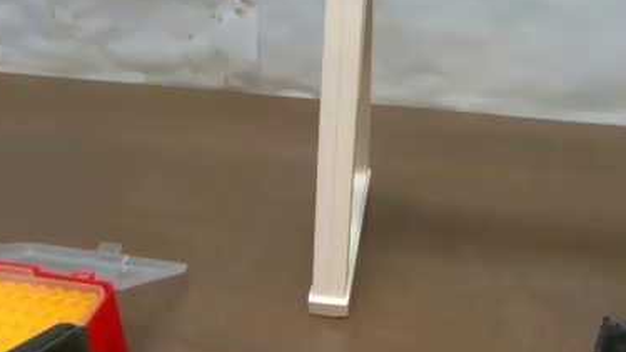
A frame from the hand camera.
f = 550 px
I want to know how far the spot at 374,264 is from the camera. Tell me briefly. The z-distance from the camera to the spot at 374,264 is 39.8 cm.
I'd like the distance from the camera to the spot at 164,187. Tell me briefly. In camera coordinates, the spot at 164,187 has a depth of 48.6 cm.
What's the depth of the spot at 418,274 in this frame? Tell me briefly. In camera coordinates, the spot at 418,274 has a depth of 38.8 cm.
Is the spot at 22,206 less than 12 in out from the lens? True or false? False.
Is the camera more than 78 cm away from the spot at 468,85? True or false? False.
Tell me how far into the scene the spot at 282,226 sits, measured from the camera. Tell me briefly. The range from the camera to the spot at 282,226 is 43.9 cm.
